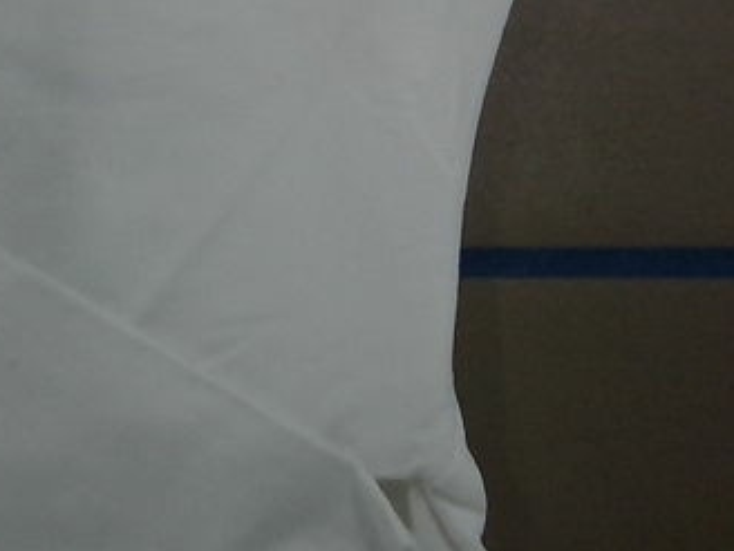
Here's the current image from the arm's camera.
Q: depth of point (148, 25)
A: 32.6 centimetres
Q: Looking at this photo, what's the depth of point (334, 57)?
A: 32.9 centimetres
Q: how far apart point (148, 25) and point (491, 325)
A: 14.4 centimetres
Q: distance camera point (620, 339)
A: 30.8 centimetres
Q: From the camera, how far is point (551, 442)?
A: 29.8 centimetres
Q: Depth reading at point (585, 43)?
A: 33.7 centimetres
